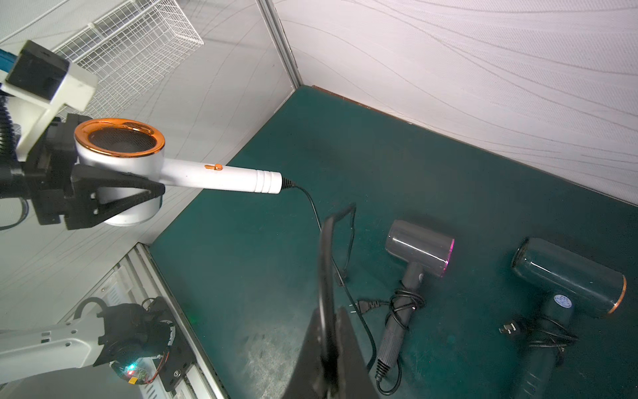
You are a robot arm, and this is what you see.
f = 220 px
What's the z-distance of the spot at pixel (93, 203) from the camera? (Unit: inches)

around 9.0 inches

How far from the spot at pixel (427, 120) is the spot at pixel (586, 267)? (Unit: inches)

around 16.8 inches

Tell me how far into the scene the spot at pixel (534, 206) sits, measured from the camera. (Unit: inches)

around 18.0 inches

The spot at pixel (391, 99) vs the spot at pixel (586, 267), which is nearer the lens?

the spot at pixel (586, 267)

